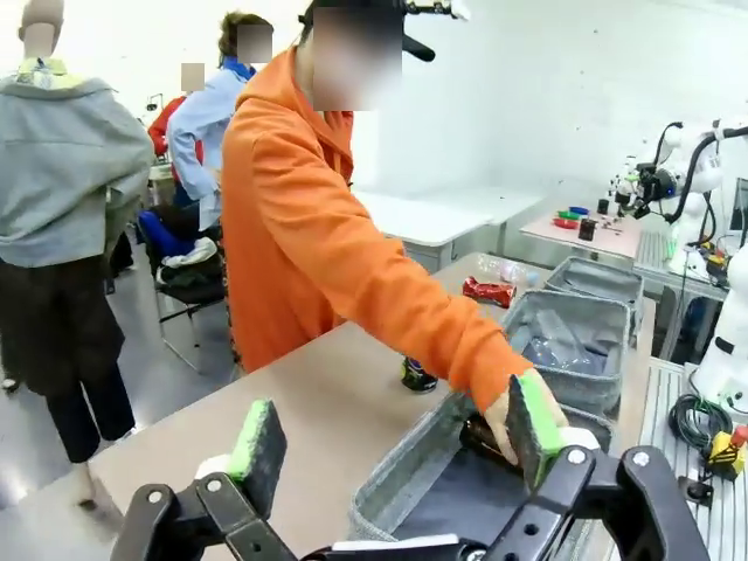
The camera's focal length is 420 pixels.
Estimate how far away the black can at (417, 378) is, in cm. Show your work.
Real size ≈ 6.2 cm
Edge pixels: (402, 365), (431, 391)
Size in the image = √((431 - 402)² + (391 - 365)²) = 39 px
Distance from the camera = focal length · real size / size in the image = 420 · 6.2 / 39 = 66.8 cm
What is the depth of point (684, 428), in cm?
68.3
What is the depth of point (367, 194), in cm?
213.9
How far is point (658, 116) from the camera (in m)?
2.658
